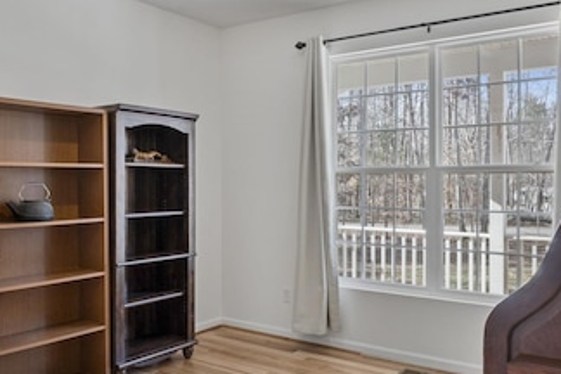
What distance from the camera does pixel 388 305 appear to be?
13.7ft

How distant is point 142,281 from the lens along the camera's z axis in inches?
164

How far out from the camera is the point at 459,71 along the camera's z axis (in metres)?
3.99

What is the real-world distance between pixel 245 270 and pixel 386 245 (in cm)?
133

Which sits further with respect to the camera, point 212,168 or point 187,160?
point 212,168

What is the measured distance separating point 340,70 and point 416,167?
1.02 metres

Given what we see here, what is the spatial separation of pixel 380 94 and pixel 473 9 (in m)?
0.87

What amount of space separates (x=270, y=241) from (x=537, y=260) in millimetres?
2050

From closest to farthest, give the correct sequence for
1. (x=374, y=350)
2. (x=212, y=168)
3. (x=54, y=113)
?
(x=54, y=113) → (x=374, y=350) → (x=212, y=168)

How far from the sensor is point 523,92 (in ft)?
12.3

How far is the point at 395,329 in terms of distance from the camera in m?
4.14

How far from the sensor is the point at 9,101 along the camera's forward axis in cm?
300

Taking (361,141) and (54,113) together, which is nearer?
(54,113)

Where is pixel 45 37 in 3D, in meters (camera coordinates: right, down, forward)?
(-1.57, -1.00, 3.63)

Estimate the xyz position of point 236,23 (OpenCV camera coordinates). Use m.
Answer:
(-0.40, -1.45, 4.94)

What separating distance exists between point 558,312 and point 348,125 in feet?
10.5

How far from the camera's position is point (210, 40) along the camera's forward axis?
5009mm

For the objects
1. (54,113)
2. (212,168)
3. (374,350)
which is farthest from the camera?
(212,168)

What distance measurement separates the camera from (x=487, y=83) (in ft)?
12.7

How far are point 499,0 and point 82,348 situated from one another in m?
3.63

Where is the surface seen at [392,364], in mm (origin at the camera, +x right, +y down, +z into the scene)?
(804, 1292, 4039)

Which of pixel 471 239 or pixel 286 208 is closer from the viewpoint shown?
pixel 471 239

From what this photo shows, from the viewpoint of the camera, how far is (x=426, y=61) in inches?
162
